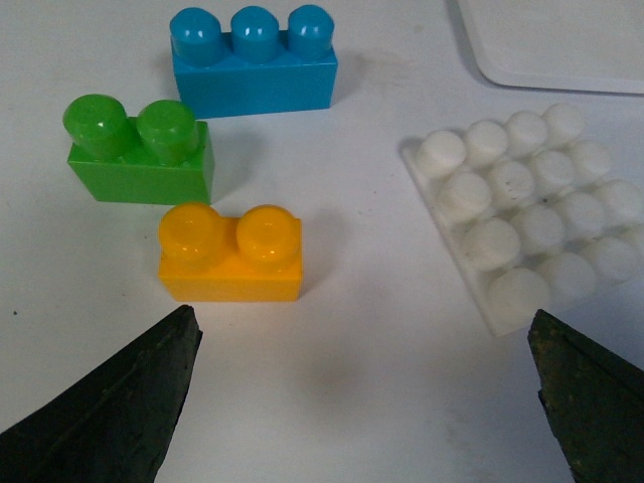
Tell me how to nudge the arm so it's aiming right at the green brick.
a. 10 cm to the right, 1 cm up
b. 10 cm to the left, 1 cm up
b.
What forward advance puts the fingertips level with the yellow block?
a. 12 cm
b. 4 cm
c. 7 cm
c.
How much further along its pointing direction must the tool tip go to reach the level of the green brick?
a. 11 cm
b. 7 cm
a.
